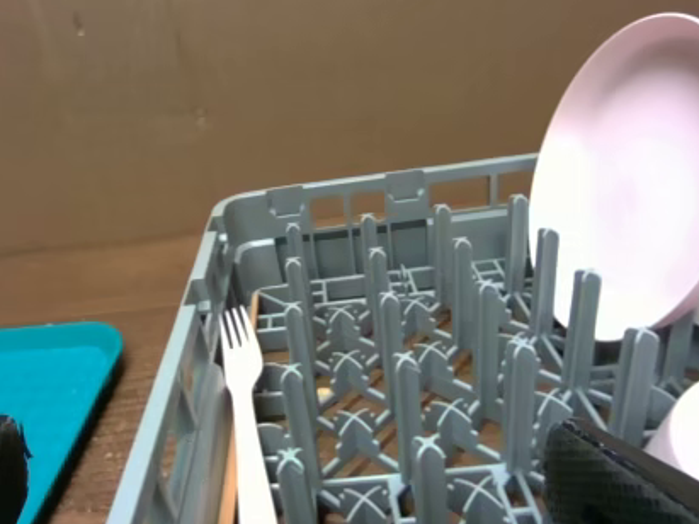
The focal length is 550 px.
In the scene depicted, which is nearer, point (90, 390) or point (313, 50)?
point (90, 390)

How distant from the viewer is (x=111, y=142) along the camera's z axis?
571mm

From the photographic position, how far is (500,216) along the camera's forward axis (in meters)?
0.451

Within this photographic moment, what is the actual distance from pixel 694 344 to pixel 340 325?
0.211 metres

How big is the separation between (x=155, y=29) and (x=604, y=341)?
0.471 m

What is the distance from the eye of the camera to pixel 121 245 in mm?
628

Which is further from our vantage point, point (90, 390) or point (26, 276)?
point (26, 276)

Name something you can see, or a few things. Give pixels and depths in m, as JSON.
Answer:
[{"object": "white plastic fork", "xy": [244, 400], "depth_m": 0.312}]

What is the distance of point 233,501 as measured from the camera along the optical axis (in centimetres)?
27.7

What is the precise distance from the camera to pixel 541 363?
14.56 inches

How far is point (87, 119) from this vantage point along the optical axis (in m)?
0.557

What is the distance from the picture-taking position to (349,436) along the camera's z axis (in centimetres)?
30.3

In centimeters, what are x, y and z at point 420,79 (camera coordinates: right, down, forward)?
(7.0, -18.3, 55.9)

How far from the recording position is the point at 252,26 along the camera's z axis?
52.4 cm

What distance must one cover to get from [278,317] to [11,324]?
0.896 ft

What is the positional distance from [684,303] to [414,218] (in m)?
0.210

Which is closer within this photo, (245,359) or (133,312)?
(245,359)

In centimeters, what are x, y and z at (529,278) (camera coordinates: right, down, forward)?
(13.2, 1.2, 42.8)
